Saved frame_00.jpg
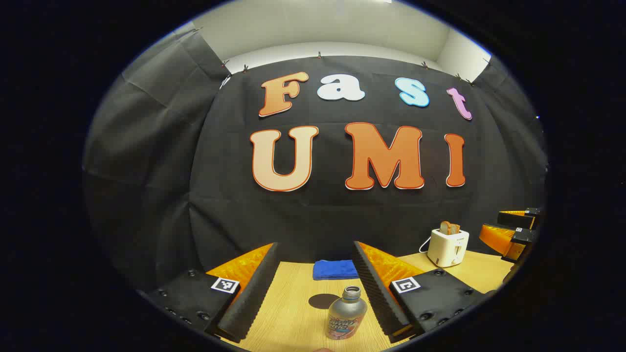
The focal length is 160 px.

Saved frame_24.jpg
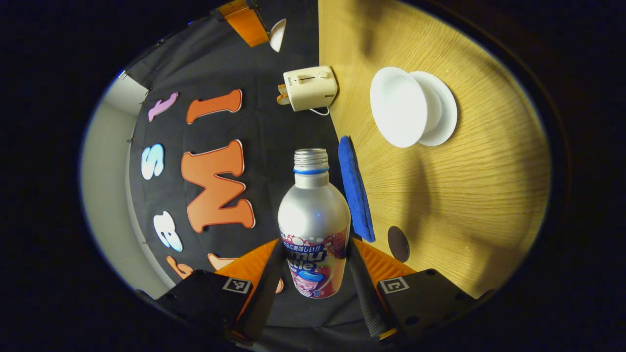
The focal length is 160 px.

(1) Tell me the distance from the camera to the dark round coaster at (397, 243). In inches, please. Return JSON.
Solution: {"value_in": 9.6}
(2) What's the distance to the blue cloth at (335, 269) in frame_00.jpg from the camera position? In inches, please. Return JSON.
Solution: {"value_in": 19.7}
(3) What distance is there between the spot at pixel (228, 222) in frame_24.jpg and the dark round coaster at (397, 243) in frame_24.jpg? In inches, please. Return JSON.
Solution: {"value_in": 21.8}
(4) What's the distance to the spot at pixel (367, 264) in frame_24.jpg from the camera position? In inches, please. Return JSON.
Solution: {"value_in": 3.5}
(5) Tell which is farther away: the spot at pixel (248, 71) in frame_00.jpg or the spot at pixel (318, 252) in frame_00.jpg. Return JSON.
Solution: {"value": "spot at pixel (248, 71) in frame_00.jpg"}
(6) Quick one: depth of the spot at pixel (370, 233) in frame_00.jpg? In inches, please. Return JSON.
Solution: {"value_in": 23.7}
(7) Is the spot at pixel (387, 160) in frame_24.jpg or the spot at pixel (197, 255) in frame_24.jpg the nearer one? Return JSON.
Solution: {"value": "spot at pixel (387, 160) in frame_24.jpg"}
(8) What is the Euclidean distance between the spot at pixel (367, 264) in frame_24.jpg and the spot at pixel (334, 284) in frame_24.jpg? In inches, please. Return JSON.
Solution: {"value_in": 2.5}
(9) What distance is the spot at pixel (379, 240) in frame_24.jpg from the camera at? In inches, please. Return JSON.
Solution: {"value_in": 13.6}
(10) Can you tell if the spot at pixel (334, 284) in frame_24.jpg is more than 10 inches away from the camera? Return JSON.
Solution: {"value": false}
